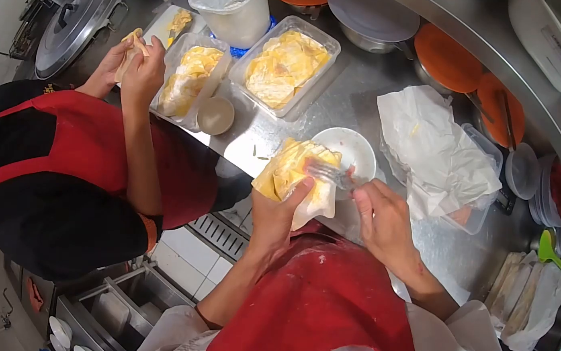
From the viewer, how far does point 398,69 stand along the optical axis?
24.07 inches

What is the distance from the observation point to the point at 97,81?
37.0 cm

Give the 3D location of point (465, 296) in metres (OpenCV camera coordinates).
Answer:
(0.531, 0.340, 0.498)

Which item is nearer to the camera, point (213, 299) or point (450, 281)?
point (213, 299)

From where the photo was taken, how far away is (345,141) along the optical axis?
0.537 m

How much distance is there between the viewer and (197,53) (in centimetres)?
60.0

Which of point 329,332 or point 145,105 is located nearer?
point 329,332

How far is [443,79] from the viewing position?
46.2 centimetres

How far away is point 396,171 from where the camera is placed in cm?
47.8

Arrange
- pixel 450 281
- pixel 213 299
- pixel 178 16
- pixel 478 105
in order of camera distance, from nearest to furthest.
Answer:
pixel 213 299 → pixel 478 105 → pixel 450 281 → pixel 178 16

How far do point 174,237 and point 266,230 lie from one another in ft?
4.506

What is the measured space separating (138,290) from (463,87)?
1.840m

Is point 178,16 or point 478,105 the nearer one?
point 478,105

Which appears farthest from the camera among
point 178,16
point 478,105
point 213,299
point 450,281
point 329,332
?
point 178,16

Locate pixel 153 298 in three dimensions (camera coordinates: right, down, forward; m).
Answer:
(-0.803, 0.778, 1.284)

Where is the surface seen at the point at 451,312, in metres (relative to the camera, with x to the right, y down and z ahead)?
(0.286, 0.225, 0.292)

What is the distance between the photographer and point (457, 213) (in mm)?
494

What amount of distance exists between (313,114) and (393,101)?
195 millimetres

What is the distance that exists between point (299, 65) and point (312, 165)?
35.1cm

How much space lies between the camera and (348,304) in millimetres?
266

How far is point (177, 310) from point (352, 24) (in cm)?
66.1

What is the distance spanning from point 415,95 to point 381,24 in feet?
0.605

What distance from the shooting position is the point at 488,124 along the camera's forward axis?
0.446 m
